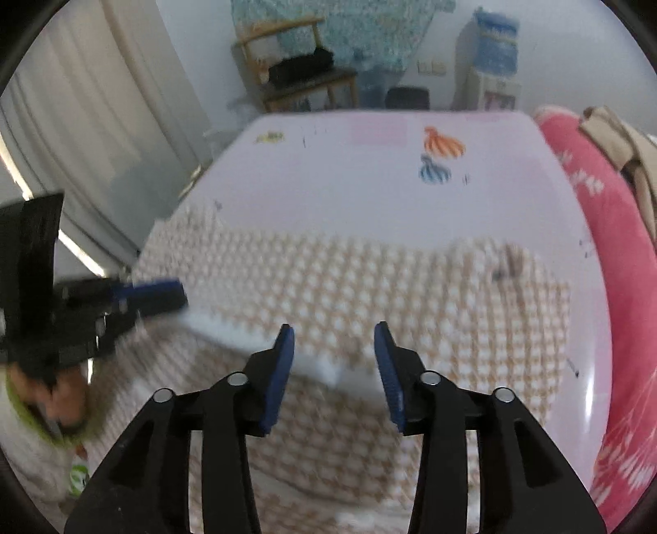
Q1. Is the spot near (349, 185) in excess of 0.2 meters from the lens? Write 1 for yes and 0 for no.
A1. 1

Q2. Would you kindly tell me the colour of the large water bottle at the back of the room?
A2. Blue

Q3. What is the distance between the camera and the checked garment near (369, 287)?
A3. 0.177 meters.

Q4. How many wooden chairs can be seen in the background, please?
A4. There is one wooden chair.

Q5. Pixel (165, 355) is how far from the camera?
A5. 0.181 meters.

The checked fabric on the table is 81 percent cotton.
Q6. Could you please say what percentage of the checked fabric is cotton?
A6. 81 percent

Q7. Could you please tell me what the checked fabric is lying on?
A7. A white table

